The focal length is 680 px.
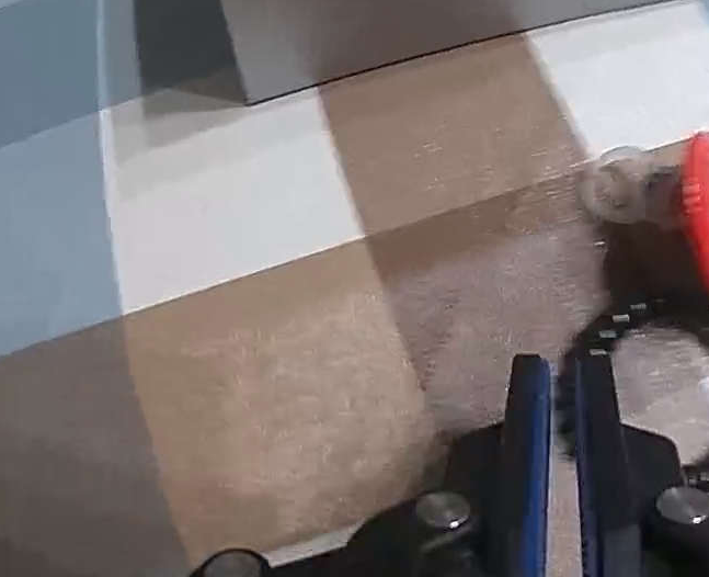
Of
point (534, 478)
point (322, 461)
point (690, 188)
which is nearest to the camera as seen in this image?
point (534, 478)

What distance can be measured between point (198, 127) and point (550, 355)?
0.109m

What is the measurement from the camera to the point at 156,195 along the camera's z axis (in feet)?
0.565

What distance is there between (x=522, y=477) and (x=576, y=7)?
5.87 inches

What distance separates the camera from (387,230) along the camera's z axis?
164 mm

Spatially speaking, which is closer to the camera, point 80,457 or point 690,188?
point 690,188

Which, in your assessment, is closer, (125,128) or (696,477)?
(696,477)

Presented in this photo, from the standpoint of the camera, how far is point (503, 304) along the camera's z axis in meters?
0.155

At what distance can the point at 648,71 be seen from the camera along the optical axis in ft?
0.578

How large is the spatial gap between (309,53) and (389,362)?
8.0cm

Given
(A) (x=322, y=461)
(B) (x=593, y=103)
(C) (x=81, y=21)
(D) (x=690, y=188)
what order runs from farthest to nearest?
(C) (x=81, y=21) > (B) (x=593, y=103) > (A) (x=322, y=461) > (D) (x=690, y=188)

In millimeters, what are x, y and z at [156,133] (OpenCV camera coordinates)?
(-57, -40, 179)

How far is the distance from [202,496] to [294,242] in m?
0.064

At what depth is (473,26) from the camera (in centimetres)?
17.6

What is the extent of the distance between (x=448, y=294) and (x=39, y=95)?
13.8 centimetres

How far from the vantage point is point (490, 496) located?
0.084m

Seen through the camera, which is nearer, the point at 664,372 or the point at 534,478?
the point at 534,478

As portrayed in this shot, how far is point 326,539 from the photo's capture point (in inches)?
5.53

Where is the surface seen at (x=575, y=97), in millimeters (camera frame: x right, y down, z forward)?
(60, -53, 175)

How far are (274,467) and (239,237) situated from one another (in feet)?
0.183

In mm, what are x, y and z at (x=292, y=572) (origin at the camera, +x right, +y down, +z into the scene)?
(-10, 36, 81)

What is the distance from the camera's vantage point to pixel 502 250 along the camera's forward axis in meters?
0.160

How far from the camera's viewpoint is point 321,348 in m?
0.155
